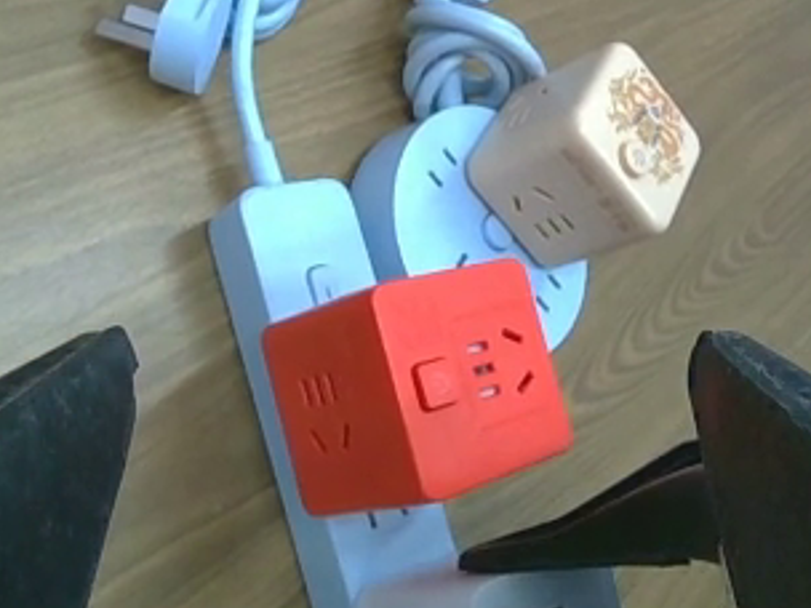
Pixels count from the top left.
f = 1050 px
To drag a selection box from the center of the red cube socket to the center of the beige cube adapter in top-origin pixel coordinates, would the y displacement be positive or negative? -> negative
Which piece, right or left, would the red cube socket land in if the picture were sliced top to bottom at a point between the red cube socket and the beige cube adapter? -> left
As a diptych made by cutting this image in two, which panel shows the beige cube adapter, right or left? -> right
